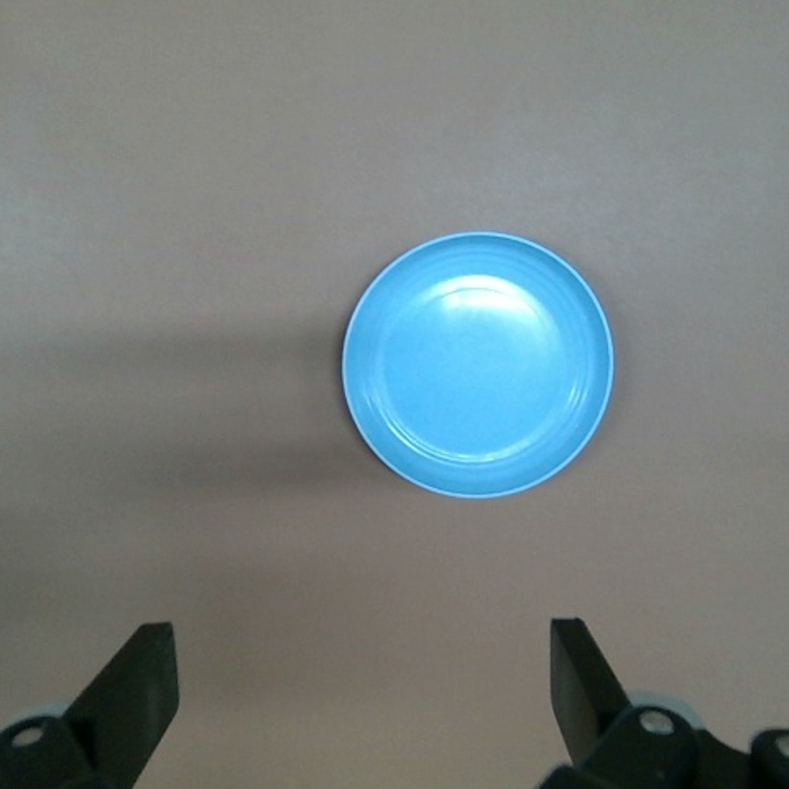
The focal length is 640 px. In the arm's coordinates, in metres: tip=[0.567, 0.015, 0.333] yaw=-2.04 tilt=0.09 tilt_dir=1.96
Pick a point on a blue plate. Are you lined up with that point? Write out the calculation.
Blue plate: at (477, 365)
Spot straight below the gripper: (412, 395)
Offset right in the image ≈ 0.049 m
Offset up in the image ≈ 0.023 m
Image right, in the arm's axes = (cos(yaw), sin(yaw)) = (cos(-2.04), sin(-2.04)) = (-0.452, -0.892)
Image up, in the arm's axes = (-sin(yaw), cos(yaw)) = (0.892, -0.452)
Move = offset right · image right + offset up · image up = 0.049 · (-0.452, -0.892) + 0.023 · (0.892, -0.452) = (-0.002, -0.054) m
Target = tip + move = (0.567, 0.015) + (-0.002, -0.054) = (0.565, -0.039) m
Length of the move = √((-0.002)² + (-0.054)²) = 0.054 m
Lined up (within 0.02 m)? 0.054 ≥ 0.02, so no
